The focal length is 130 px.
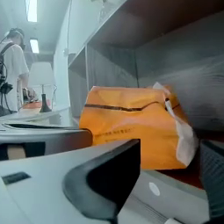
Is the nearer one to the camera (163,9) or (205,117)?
(163,9)

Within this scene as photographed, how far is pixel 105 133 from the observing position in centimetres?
15.9

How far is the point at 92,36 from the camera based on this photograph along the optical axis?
254 mm

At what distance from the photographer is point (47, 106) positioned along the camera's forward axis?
1127mm

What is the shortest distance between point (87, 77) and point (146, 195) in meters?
0.443

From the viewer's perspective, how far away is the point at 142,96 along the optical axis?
141mm

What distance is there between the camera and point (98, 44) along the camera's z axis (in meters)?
0.298

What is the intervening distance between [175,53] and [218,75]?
0.102 m

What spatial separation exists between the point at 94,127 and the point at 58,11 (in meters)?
3.247

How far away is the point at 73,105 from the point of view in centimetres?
60.6

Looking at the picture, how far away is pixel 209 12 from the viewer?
4.94 inches

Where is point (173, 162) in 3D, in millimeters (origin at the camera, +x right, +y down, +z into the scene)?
(53, 50, 117)

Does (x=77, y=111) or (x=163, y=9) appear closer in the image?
(x=163, y=9)

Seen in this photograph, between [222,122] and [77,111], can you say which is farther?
[77,111]

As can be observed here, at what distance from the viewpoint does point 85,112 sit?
0.172 metres

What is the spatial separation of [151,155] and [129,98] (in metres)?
0.063

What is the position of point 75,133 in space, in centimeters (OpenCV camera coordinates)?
(-3.7, 2.1, 14.5)

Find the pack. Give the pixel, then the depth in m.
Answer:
(126, 125), 0.142 m
